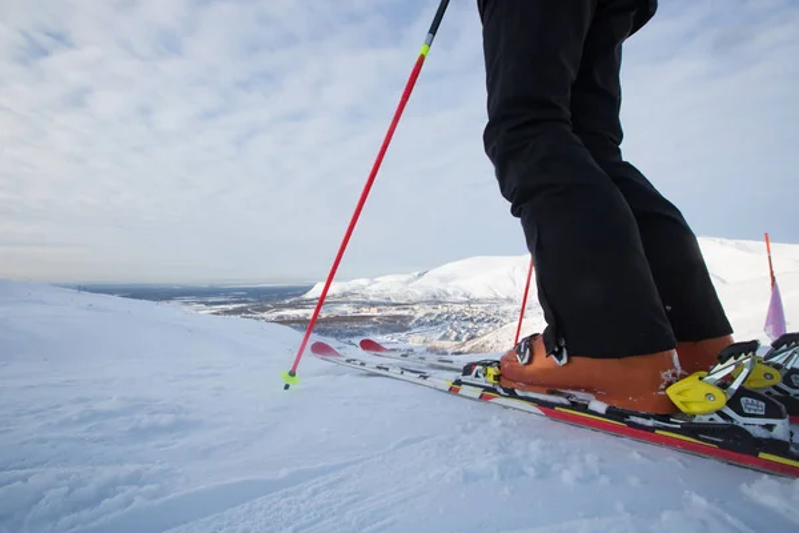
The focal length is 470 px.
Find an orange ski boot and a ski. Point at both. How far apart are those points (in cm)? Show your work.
Orange ski boot: at (594, 376), depth ~ 67.6 cm
Ski: at (412, 356), depth ~ 128.6 cm
Gap across the image ~ 25.9 cm
Depth gap = 128.6 - 67.6 = 61.0 cm
Distance = sqrt(gap across the image**2 + depth gap**2) = sqrt(25.9**2 + 61.0**2) = 66.3 cm
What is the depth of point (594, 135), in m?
0.86
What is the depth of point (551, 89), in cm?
70.5
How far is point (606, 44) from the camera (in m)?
0.84
